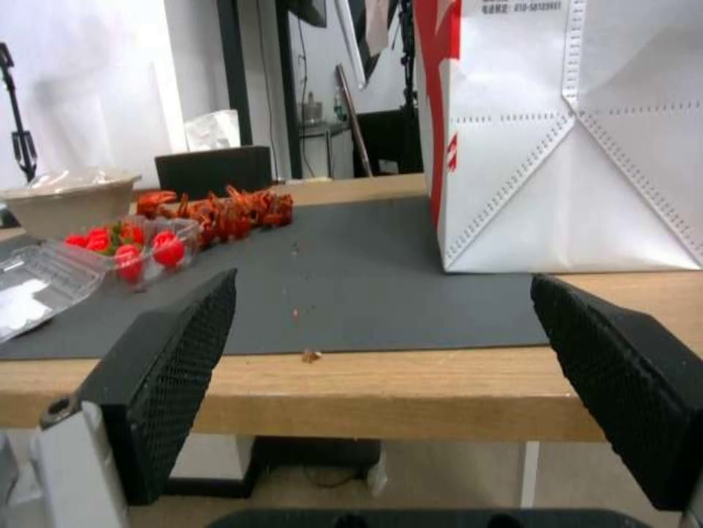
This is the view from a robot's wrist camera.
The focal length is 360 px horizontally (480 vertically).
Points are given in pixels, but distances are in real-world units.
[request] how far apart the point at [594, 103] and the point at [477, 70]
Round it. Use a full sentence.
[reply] The direct distance between the point at [594, 103] and the point at [477, 70] works out to 8 centimetres.
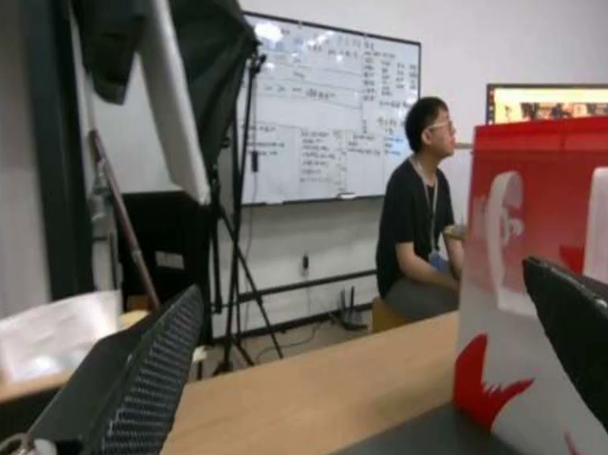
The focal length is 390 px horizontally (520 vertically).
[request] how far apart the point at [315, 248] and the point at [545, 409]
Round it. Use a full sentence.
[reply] The direct distance between the point at [315, 248] and the point at [545, 409] works out to 257 centimetres.
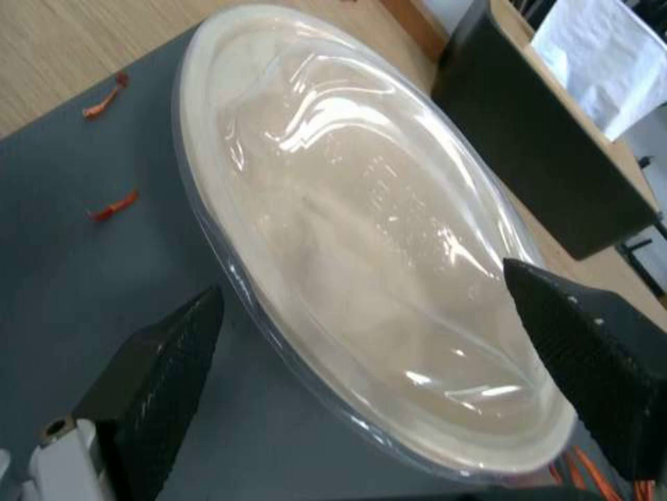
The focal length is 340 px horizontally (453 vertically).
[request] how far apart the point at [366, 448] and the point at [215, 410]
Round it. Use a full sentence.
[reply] The direct distance between the point at [366, 448] and the point at [215, 410] works out to 8 centimetres.
